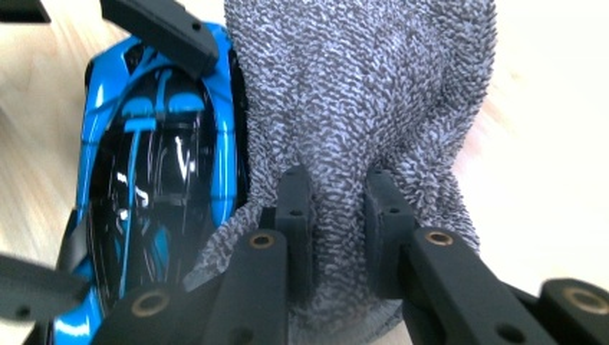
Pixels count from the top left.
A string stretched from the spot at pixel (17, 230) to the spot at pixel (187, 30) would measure 0.123 meters.
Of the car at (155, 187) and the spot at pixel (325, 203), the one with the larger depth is the car at (155, 187).
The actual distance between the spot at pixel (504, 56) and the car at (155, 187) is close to 0.152 meters.
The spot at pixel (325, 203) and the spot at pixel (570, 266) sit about 0.102 meters from each other.
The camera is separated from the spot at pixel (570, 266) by 0.113 meters.
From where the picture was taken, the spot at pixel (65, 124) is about 0.153 meters away.
